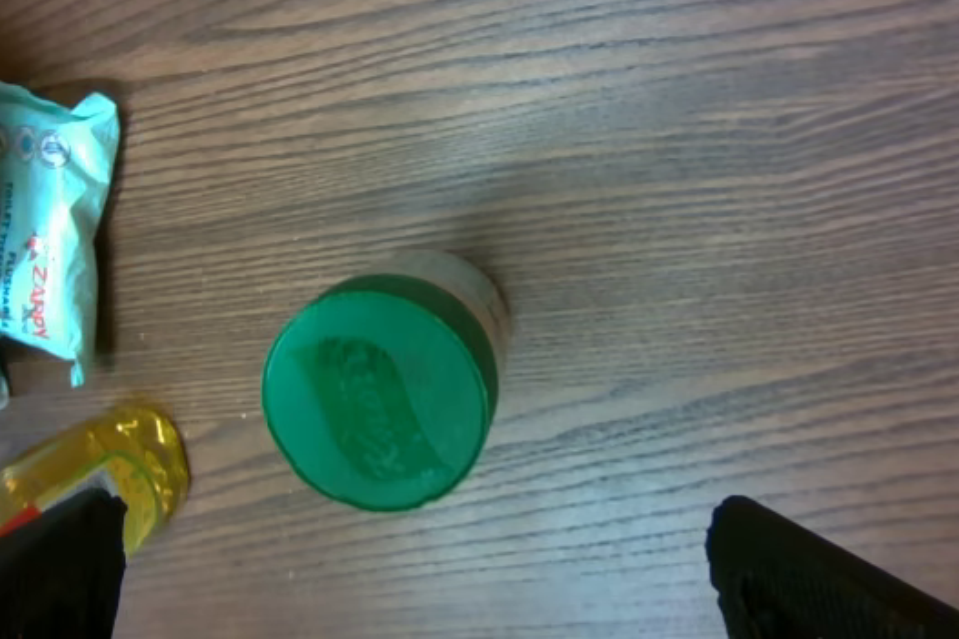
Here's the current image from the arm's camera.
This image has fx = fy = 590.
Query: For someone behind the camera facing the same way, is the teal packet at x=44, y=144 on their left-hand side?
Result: yes
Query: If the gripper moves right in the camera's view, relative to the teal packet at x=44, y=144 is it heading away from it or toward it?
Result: away from it
